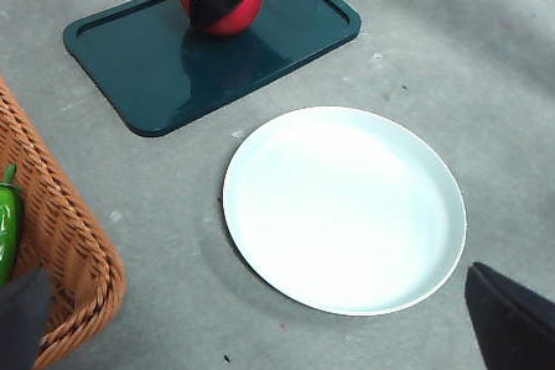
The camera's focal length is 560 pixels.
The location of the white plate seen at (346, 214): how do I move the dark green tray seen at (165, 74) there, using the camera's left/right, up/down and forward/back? Right 6.1 inches; down 4.7 inches; back 3.1 inches
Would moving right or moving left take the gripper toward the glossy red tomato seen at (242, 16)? Left
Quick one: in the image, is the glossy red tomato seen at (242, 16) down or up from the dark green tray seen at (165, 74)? Up
